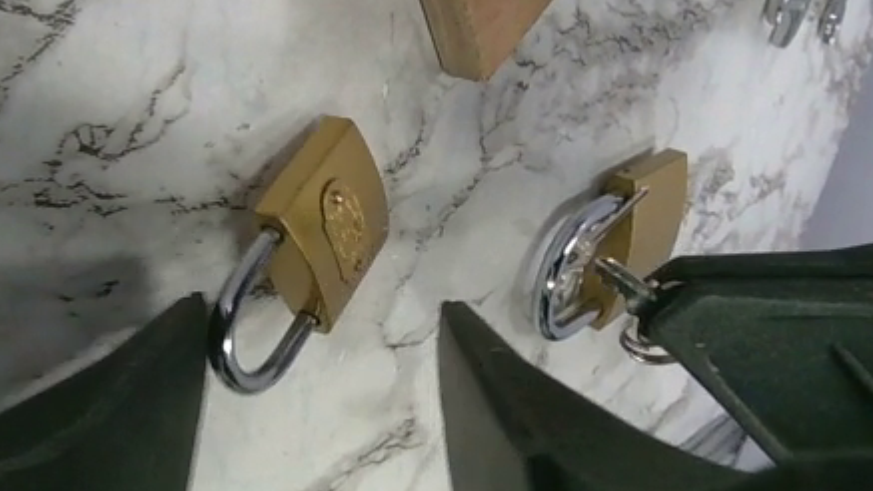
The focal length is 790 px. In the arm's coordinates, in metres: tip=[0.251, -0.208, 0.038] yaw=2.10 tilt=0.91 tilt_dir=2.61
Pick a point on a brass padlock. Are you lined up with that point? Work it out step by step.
Brass padlock: pixel (322, 212)
Going straight down, the gripper lands at: (258, 285)
Offset right in the image ≈ 0.015 m
Offset up in the image ≈ 0.013 m
Image right, in the arm's axes = (cos(yaw), sin(yaw)) = (cos(2.10), sin(2.10)) = (-0.505, 0.863)
Image up, in the arm's axes = (-sin(yaw), cos(yaw)) = (-0.863, -0.505)
Move = offset right · image right + offset up · image up = 0.015 · (-0.505, 0.863) + 0.013 · (-0.863, -0.505) = (-0.019, 0.006) m
Goal = tip + move = (0.251, -0.208) + (-0.019, 0.006) = (0.232, -0.202) m
Distance to move = √((-0.019)² + 0.006²) = 0.01992 m
Lined up (within 0.02 m)? 0.01992 < 0.02, so yes
